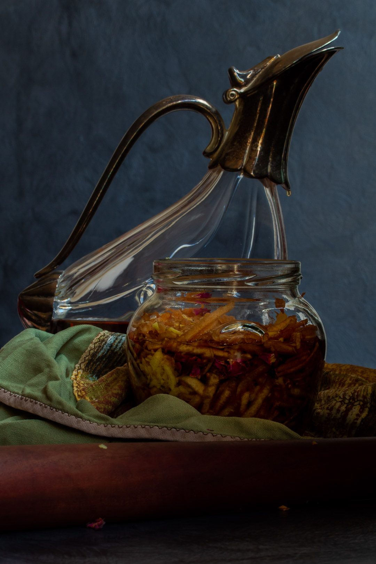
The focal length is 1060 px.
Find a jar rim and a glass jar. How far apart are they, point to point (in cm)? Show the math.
Jar rim: pixel (226, 273), depth ≈ 55.3 cm
Glass jar: pixel (229, 340), depth ≈ 53.6 cm
Gap in the image plane ≈ 3.4 cm
Depth gap = 55.3 - 53.6 = 1.7 cm
Distance = √(gap in the image plane² + depth gap²) = √(3.4² + 1.7²) = 3.8 cm
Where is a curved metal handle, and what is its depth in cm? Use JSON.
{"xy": [122, 154], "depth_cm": 79.7}
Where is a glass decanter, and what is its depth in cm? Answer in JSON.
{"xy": [203, 211], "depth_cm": 71.5}
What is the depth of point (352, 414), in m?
0.556
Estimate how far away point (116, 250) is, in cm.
73.6
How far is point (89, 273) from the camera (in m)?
0.736
